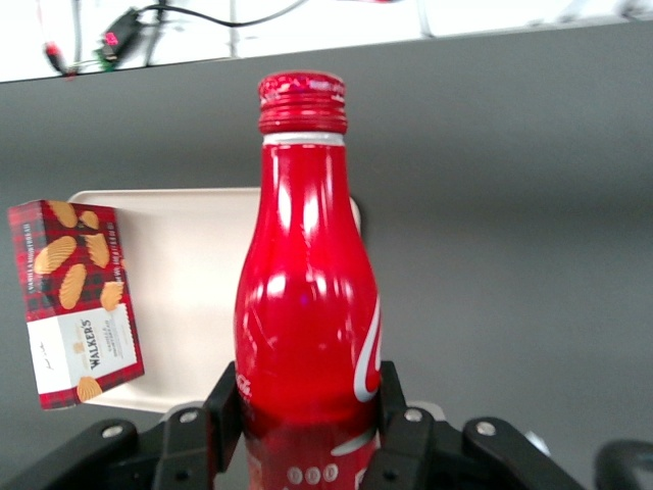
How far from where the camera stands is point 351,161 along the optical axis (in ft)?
1.453

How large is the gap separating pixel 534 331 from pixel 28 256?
0.520m

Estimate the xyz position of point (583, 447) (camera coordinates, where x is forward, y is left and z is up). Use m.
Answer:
(0.387, -0.250, -0.201)

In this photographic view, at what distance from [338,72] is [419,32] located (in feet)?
0.336

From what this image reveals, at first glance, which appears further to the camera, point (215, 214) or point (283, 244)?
point (215, 214)

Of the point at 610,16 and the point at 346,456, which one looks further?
the point at 610,16

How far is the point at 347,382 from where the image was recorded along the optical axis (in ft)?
0.389

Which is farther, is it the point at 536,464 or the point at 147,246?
the point at 147,246

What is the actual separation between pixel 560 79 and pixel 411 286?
10.48 inches

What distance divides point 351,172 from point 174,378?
1.057 feet

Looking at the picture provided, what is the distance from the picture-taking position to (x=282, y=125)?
0.114 m

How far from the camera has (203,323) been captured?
0.467m

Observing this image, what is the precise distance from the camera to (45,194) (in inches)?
20.38

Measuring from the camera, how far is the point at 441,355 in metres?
0.416

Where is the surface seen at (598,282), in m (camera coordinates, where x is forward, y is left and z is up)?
(0.390, -0.268, -0.037)

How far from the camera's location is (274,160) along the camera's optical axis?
0.118 metres

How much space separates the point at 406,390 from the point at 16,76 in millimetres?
654

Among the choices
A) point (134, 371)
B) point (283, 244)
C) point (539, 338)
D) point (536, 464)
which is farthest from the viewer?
point (134, 371)

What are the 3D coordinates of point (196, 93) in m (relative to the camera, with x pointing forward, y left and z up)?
(0.483, 0.166, 0.188)

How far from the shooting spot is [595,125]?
0.397 m

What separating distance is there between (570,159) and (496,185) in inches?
3.04

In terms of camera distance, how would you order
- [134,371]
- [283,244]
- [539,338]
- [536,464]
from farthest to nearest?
[134,371] → [539,338] → [283,244] → [536,464]

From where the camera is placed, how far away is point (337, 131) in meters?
0.119
